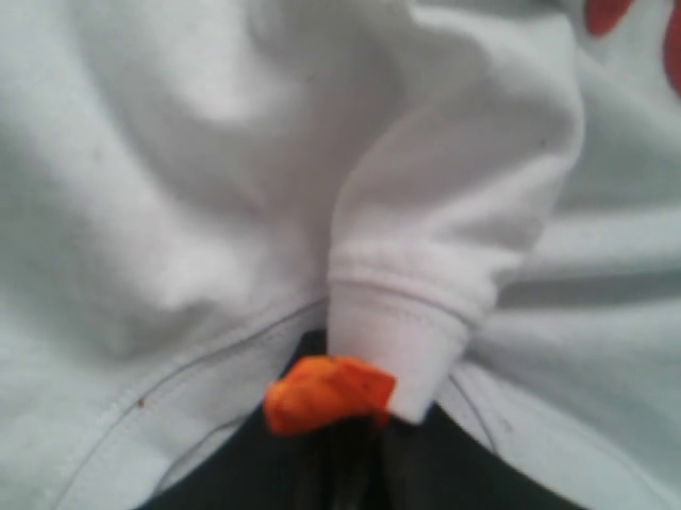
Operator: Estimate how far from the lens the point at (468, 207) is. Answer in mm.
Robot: 104 mm.
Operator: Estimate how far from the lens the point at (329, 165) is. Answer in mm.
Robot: 114 mm.
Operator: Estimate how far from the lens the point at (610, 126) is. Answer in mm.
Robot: 112 mm.
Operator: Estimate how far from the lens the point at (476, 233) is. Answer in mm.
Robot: 105 mm.
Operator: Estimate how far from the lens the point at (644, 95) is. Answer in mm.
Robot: 113 mm.
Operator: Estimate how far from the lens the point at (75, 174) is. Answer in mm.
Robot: 106 mm.
